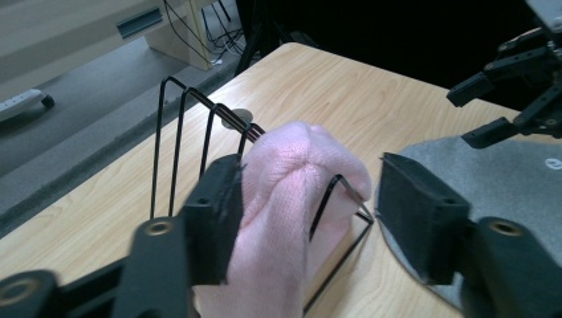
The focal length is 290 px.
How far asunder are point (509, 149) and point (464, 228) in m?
0.395

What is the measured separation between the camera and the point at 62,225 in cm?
34.1

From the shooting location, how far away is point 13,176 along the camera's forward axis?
118.9 centimetres

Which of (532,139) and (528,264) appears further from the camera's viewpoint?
(532,139)

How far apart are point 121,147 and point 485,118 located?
1313mm

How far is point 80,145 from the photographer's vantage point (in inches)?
50.77

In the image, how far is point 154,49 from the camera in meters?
1.829

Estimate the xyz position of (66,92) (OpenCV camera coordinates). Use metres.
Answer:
(-1.182, -0.370, 1.571)

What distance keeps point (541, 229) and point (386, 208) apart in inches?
12.44

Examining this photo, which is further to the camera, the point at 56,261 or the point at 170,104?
the point at 170,104

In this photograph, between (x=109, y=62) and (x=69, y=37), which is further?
(x=109, y=62)

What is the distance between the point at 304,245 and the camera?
0.124m

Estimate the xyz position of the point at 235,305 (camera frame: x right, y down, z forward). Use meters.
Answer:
(-0.024, 0.076, 0.148)

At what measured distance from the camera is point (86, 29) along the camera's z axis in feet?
3.639

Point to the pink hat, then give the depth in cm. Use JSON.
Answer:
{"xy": [292, 192], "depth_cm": 12.7}

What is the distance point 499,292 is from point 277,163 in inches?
3.63

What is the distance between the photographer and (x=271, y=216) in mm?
128

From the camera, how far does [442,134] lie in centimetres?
40.2
